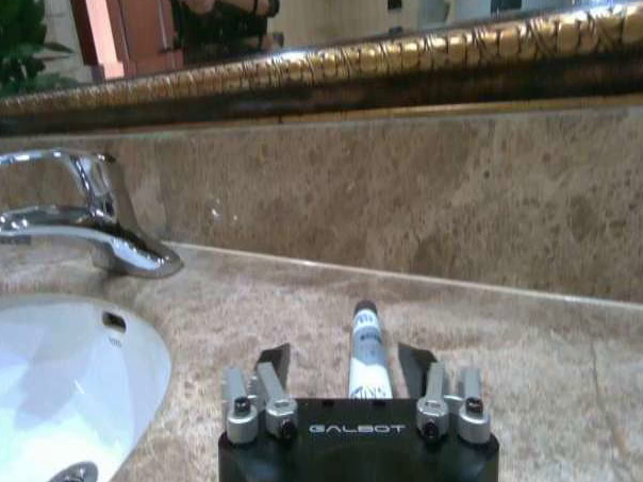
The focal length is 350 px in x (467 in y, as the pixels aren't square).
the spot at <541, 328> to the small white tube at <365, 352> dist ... 15.9 cm.
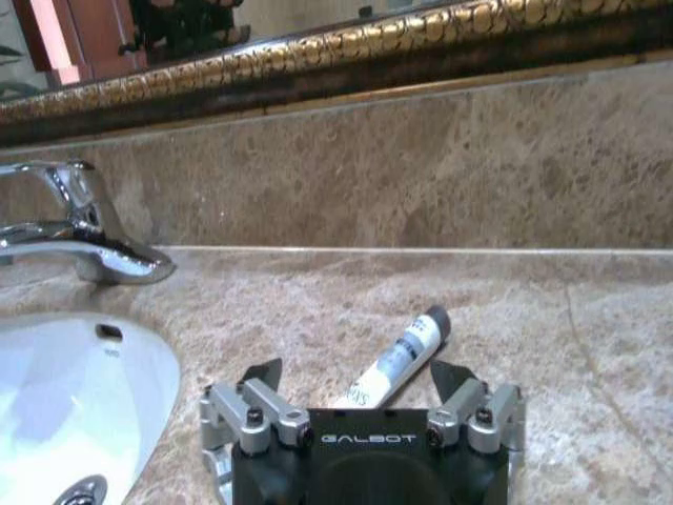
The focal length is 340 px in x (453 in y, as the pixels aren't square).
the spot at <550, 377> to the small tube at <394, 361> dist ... 10.4 cm.
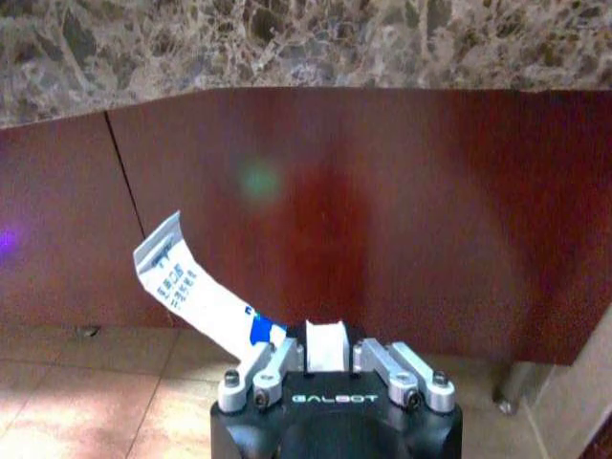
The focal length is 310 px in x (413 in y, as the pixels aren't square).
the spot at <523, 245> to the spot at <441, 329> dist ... 17.7 cm.
